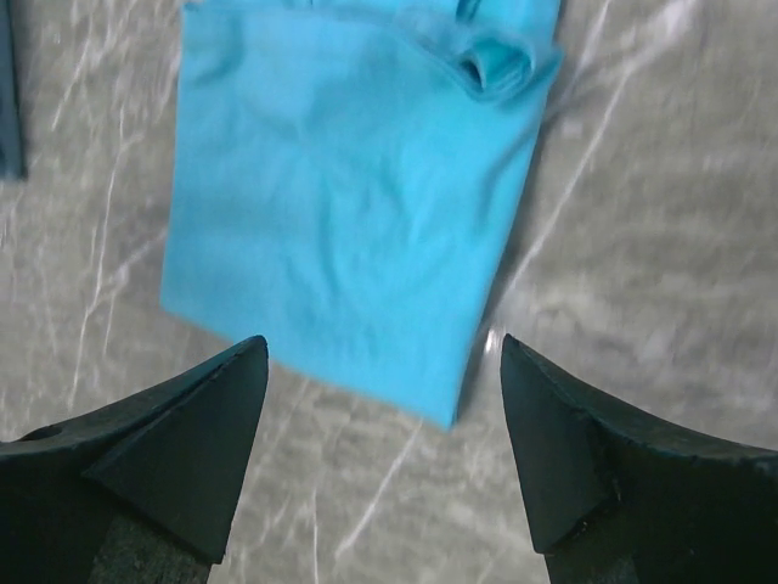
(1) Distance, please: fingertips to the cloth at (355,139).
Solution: 14.6 centimeters
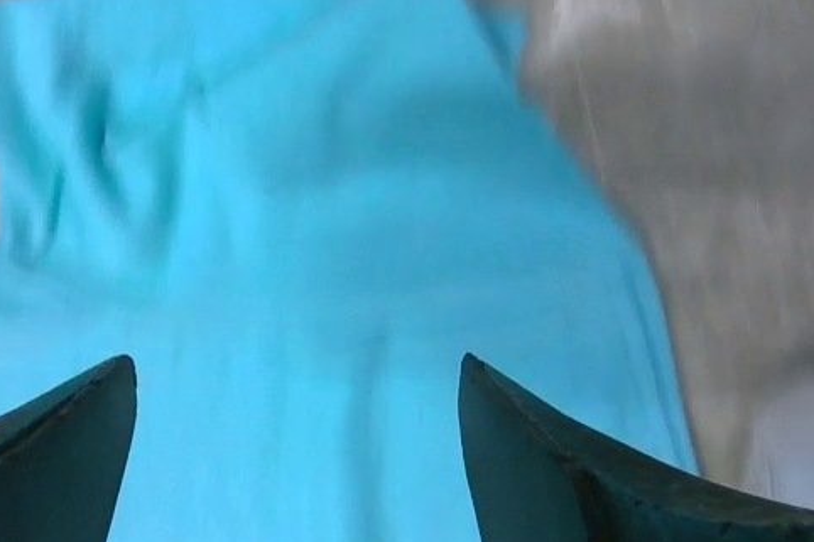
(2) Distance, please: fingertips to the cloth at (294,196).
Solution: 7.7 centimeters
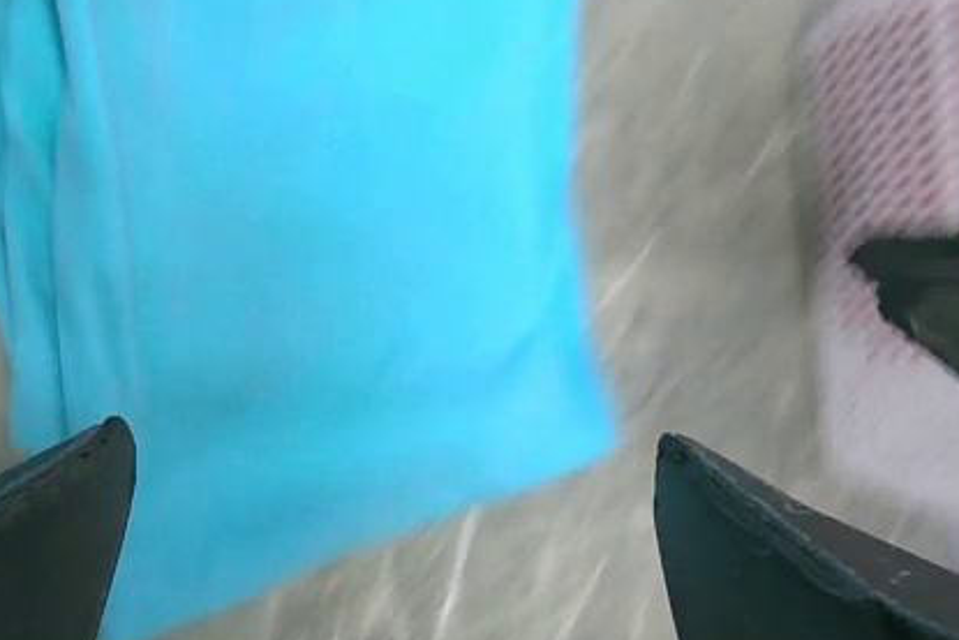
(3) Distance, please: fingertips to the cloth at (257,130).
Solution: 17.2 centimeters
